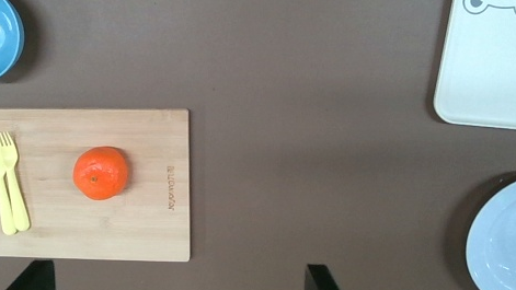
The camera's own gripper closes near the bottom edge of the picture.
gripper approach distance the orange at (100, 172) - 0.42 m
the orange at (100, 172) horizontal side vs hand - left
